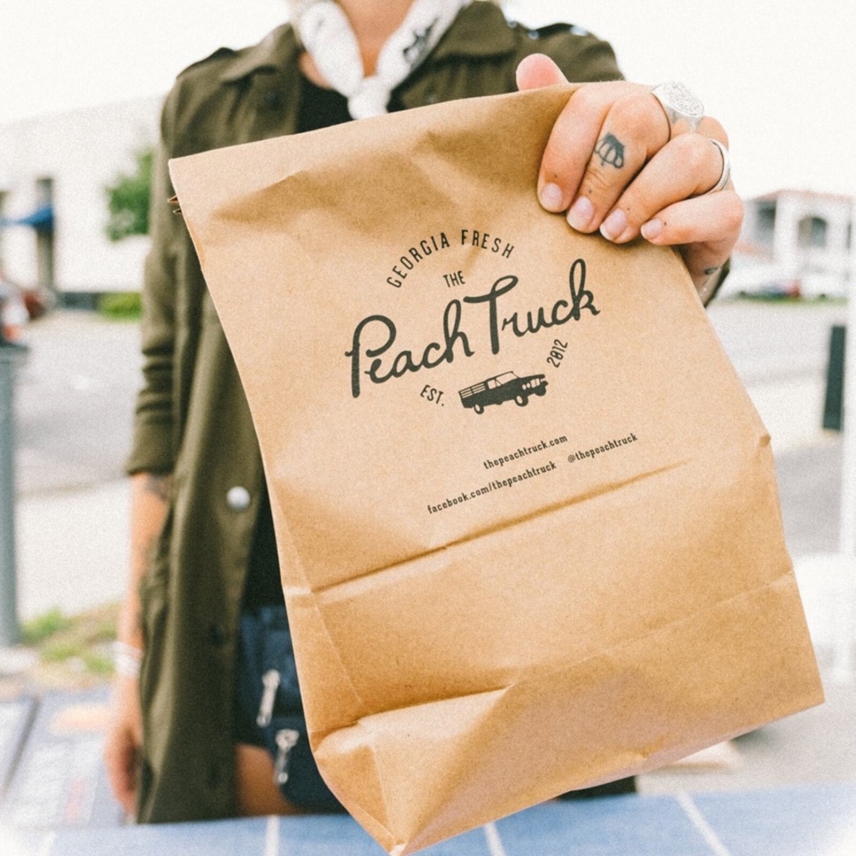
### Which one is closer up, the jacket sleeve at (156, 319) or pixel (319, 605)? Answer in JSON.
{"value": "pixel (319, 605)"}

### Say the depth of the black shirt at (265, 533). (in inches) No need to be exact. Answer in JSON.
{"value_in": 48}

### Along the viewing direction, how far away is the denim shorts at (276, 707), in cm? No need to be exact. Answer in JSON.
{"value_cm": 121}

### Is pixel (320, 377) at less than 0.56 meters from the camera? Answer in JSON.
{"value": false}

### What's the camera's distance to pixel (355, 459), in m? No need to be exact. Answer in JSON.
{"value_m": 0.87}

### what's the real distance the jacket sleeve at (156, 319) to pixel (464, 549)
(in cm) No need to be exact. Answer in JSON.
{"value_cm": 53}

